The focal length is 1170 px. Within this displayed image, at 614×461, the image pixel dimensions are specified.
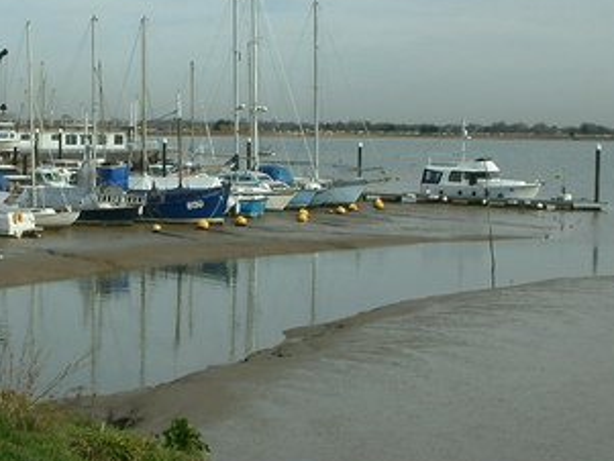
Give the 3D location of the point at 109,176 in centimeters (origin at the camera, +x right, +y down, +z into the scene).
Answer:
(-975, -267, 5731)

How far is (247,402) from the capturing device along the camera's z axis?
19.6 meters

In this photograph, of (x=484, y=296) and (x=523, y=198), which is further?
(x=523, y=198)

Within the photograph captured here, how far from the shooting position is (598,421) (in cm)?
1916

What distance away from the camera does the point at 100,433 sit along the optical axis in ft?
37.2

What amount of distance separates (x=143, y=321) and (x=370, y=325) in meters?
5.49

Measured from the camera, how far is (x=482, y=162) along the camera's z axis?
258ft

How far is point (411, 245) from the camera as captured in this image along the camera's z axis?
5099 cm

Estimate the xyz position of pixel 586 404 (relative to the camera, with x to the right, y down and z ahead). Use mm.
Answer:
(4652, 2925, 20265)

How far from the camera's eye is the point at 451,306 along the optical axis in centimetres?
3237

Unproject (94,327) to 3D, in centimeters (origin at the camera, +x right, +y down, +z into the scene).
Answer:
(-494, 226, 2704)

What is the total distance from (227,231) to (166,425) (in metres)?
34.1

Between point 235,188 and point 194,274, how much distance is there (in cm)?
2234

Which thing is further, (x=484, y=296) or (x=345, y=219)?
(x=345, y=219)

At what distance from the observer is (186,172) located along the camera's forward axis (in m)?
73.7

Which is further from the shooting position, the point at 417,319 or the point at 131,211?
the point at 131,211

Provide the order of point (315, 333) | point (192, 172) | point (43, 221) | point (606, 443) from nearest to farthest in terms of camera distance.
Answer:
point (606, 443), point (315, 333), point (43, 221), point (192, 172)

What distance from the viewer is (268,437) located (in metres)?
17.3

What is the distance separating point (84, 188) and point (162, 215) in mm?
3676

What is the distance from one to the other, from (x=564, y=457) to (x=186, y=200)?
3674cm

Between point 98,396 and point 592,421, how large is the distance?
26.3 feet

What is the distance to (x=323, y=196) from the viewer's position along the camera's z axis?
66559 mm

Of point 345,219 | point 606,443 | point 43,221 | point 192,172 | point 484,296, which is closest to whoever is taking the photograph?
point 606,443
